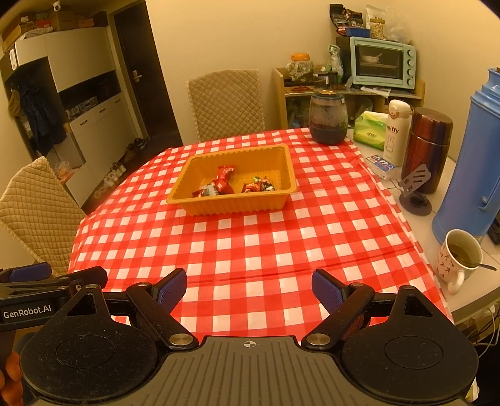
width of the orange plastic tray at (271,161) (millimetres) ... 274
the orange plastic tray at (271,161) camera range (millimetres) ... 604
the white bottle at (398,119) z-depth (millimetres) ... 477
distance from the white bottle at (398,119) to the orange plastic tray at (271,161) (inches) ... 14.4
